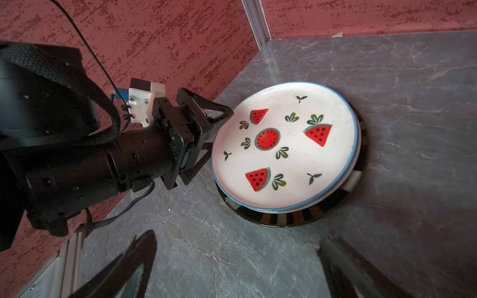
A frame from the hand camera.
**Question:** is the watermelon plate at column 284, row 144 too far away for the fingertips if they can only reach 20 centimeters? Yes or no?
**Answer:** No

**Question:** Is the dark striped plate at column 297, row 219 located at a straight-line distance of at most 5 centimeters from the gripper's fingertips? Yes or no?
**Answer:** No

